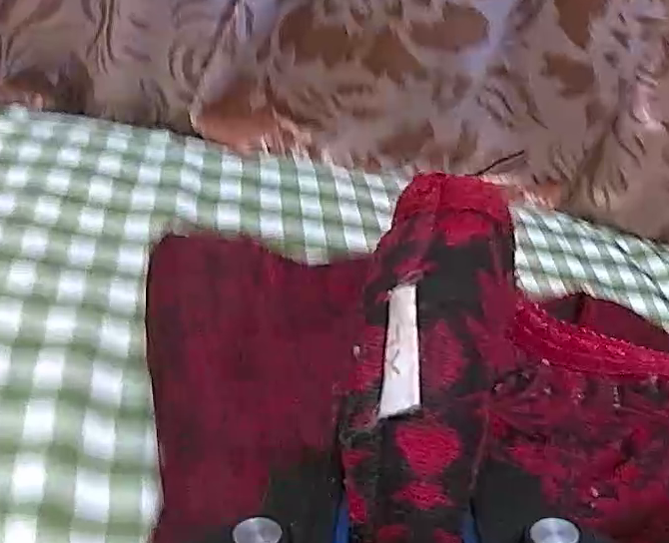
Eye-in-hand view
| depth reading for the spot at (395,336) | 4 inches |
| the spot at (356,442) camera distance | 4 inches |
| the spot at (139,344) to the spot at (356,442) dist | 9 inches |
| the spot at (387,222) depth (from camera) | 18 inches |
| d(the spot at (395,336), the spot at (50,457)) | 8 inches |
| depth reading for the spot at (139,344) | 12 inches |
| the spot at (214,463) distance from lens | 8 inches |
| the spot at (50,457) z-depth | 9 inches |
